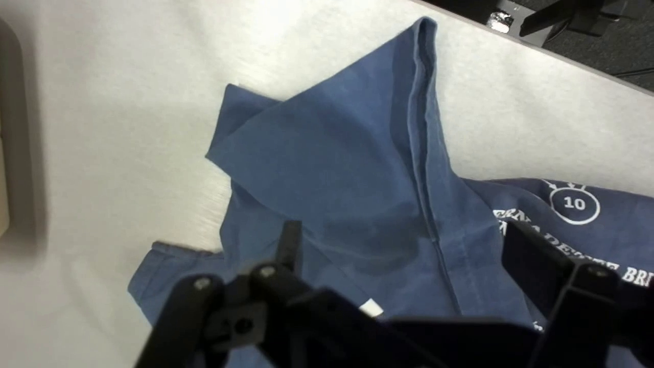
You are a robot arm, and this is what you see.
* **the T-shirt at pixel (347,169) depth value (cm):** 25.5
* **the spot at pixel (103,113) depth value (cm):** 29.2
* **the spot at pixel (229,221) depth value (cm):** 29.3
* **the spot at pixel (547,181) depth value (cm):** 24.2
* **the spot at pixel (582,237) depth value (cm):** 23.0
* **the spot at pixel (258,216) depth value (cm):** 28.1
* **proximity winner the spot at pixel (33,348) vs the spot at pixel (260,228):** spot at pixel (260,228)
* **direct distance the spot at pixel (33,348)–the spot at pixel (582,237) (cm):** 48.7
